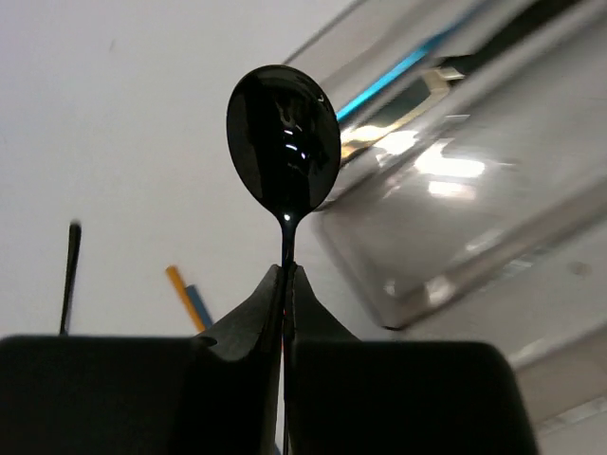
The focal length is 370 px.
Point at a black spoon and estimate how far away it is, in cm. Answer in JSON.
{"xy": [284, 142], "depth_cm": 12.2}
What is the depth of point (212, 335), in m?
0.080
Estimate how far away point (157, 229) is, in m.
0.299
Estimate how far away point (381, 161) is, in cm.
25.1
